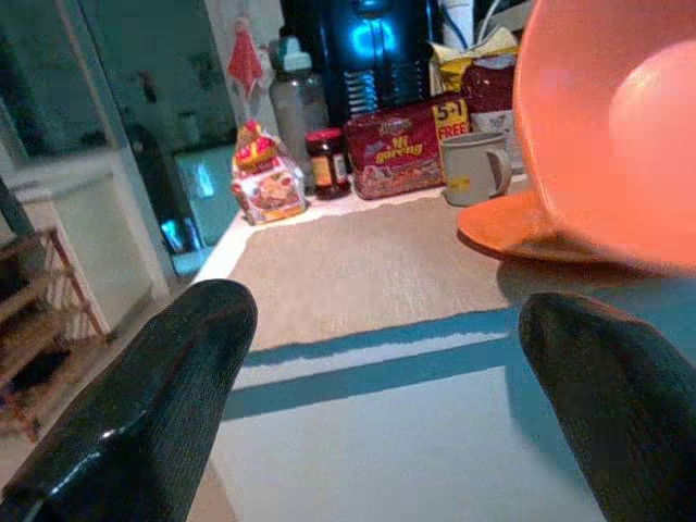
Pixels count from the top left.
Input: Compute the depth of the spot at pixel column 208, row 322 in camera coordinates.
Output: 0.077 m
Input: Is the spot at pixel column 637, row 331 nearer the camera than the spot at pixel column 554, row 83 is? (yes/no)
Output: yes
Input: Between the spot at pixel column 637, row 331 and the spot at pixel column 218, row 346, what's the distance?
Output: 0.072 m
Input: Which of the two, the spot at pixel column 177, row 415 or the spot at pixel column 358, row 459, is further from the camera?
Output: the spot at pixel column 358, row 459
Input: Please tell me the depth of the spot at pixel column 308, row 98 as seen from the camera.
Output: 0.717 m
Input: What depth does the camera see the spot at pixel column 218, row 346 at?
Output: 0.080 m
